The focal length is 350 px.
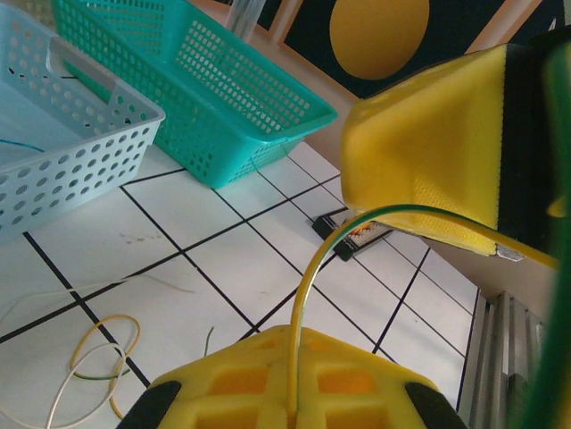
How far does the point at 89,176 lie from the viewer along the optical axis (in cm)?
29.7

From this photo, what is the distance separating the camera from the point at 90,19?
14.81 inches

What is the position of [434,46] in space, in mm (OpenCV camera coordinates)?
(251, -283, 582)

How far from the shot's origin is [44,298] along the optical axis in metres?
0.246

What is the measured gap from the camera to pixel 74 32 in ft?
1.337

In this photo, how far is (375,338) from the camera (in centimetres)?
37.8

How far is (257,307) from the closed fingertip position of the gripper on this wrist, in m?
0.245

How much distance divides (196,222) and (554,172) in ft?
1.052

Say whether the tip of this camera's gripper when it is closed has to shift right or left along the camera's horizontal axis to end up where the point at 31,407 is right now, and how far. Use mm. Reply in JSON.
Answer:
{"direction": "left", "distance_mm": 146}

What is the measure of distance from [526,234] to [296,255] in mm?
315

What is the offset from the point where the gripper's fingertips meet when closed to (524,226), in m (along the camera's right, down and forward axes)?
(0.073, -0.031, 0.014)

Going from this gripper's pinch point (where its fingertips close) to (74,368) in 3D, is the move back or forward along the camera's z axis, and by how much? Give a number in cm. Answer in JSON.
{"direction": "forward", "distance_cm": 13.0}

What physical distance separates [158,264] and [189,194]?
11.2cm

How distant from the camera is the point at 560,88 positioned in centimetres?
9.7

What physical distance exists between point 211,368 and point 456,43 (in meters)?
0.653

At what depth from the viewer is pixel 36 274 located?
0.256 m

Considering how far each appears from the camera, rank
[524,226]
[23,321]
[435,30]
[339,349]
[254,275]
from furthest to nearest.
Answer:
[435,30] > [254,275] > [23,321] > [524,226] > [339,349]

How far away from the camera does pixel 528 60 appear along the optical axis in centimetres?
9.6

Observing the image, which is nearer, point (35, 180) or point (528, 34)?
point (35, 180)

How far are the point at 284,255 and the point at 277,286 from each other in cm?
5.0

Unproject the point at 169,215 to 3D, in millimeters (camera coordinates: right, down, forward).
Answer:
(-118, -1, 363)

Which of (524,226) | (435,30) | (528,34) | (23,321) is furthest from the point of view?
(435,30)

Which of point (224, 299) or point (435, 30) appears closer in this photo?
point (224, 299)

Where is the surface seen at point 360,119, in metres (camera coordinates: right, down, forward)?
(0.016, -0.020, 0.074)

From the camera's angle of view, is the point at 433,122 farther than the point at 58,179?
No

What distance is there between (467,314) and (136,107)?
503mm

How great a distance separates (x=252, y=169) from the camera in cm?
47.3
